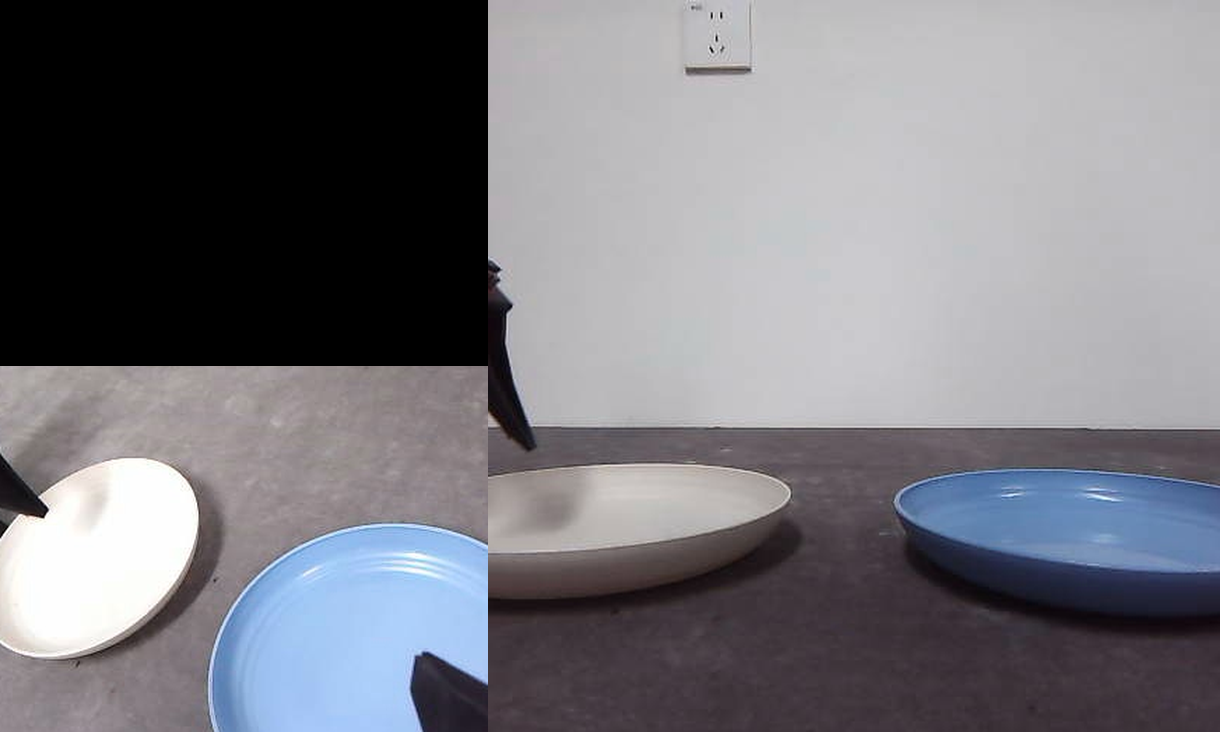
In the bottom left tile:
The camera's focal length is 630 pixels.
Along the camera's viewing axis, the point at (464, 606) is 15.5 inches out.
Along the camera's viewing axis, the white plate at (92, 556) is 20.8 inches out.
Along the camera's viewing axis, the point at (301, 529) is 18.8 inches out.
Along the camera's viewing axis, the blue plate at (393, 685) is 15.0 inches out.
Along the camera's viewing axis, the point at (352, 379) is 22.0 inches out.
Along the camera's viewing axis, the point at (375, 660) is 15.5 inches out.
